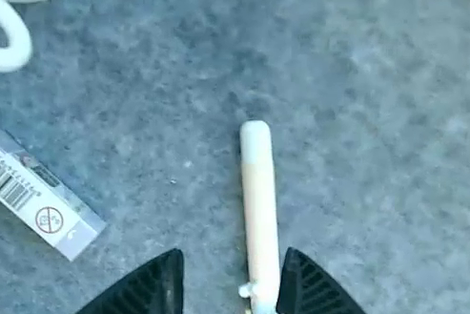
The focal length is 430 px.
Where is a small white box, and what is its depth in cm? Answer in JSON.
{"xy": [24, 190], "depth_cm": 14.9}
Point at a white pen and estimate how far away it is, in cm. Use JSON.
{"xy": [258, 200], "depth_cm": 16.6}
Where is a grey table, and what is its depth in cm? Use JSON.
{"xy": [376, 94], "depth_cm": 16.6}
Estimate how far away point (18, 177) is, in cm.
14.8
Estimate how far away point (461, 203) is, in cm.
17.5
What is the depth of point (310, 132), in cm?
16.7
